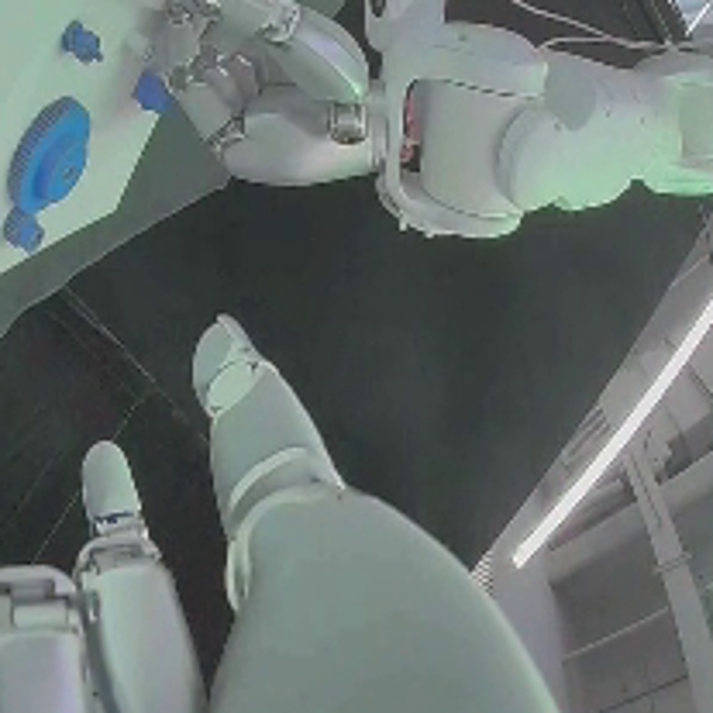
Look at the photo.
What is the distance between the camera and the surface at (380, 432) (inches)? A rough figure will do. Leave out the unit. 48
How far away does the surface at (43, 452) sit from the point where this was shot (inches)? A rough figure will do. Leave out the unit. 27
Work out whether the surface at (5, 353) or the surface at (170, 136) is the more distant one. surface at (5, 353)
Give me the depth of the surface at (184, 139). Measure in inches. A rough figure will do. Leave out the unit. 19
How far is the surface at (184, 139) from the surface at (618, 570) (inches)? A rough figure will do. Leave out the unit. 112
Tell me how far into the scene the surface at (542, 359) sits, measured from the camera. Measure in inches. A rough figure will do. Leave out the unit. 51
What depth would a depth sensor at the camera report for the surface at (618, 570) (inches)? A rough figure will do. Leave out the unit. 97
